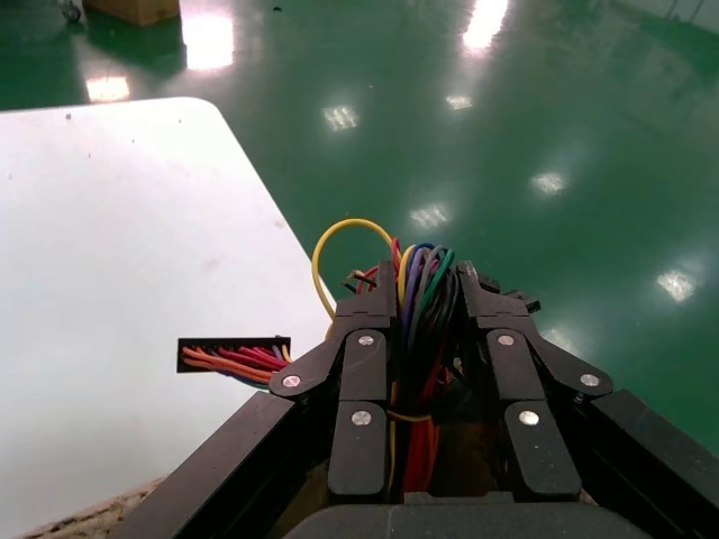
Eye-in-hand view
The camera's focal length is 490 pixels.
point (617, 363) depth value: 146 centimeters.
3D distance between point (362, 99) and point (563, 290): 126 centimeters.
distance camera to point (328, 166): 189 centimeters.
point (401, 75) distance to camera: 248 centimeters.
